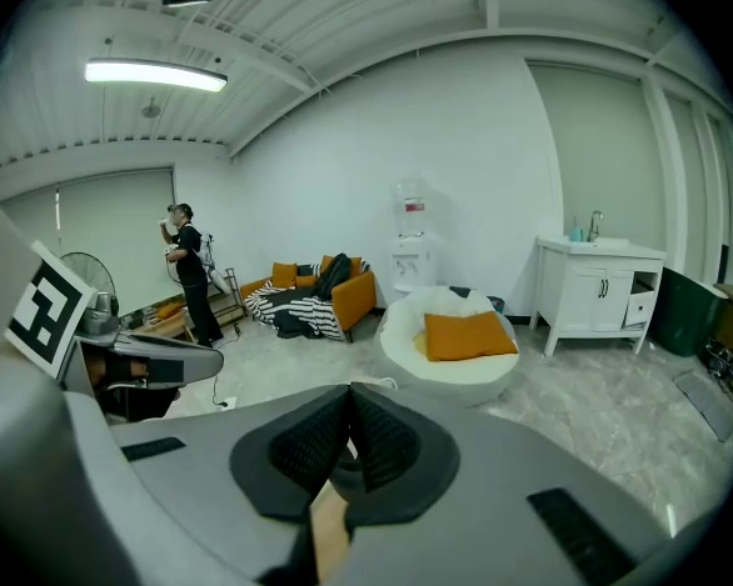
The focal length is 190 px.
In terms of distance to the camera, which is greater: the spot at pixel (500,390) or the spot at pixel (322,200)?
The spot at pixel (322,200)
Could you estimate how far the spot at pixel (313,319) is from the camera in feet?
5.5 feet
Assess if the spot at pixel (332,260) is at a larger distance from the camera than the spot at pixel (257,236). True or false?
False
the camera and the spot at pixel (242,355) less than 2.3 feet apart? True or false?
False
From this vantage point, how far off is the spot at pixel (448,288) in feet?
4.6 feet
